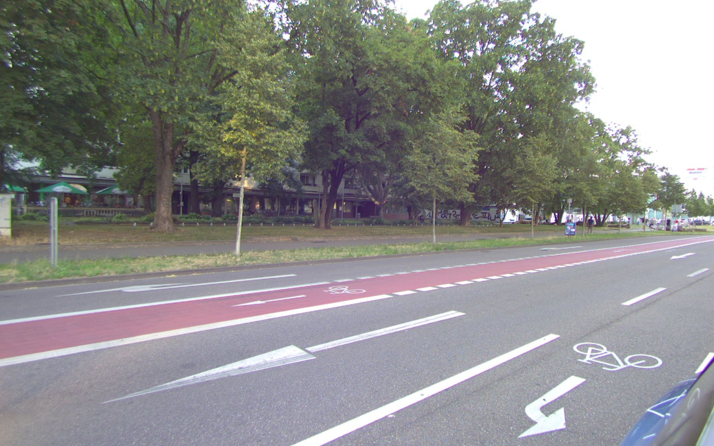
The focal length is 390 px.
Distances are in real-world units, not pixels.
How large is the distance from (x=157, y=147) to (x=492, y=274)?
15554mm

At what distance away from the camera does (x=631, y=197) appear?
37.3 meters

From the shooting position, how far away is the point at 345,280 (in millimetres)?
8990

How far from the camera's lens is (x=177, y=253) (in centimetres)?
1266

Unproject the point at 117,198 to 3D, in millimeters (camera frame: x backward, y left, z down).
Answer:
(-38638, 24232, -2362)

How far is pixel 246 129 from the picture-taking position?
1077cm

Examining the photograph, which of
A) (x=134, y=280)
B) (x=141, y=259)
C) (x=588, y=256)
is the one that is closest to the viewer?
(x=134, y=280)

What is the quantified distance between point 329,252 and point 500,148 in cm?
1830

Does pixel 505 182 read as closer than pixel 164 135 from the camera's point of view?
No

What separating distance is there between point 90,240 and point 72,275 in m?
6.26

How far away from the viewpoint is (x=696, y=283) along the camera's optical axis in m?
9.49

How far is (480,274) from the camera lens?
10.3 m

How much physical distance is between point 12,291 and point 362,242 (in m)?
13.3

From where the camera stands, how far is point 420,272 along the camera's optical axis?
10.6 m

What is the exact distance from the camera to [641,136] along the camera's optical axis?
55860mm

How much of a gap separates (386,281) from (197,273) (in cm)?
485

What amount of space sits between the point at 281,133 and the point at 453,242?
1301 cm

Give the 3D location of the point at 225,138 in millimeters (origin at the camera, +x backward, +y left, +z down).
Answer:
(-11366, 3880, -2398)

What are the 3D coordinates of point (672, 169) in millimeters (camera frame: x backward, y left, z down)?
(-50552, -40353, -6645)

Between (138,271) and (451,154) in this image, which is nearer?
(138,271)

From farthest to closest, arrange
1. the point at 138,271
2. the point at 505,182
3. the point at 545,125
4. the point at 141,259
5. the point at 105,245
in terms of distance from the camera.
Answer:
the point at 505,182 → the point at 545,125 → the point at 105,245 → the point at 141,259 → the point at 138,271

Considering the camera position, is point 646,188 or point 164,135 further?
point 646,188

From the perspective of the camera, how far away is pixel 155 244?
48.0 ft
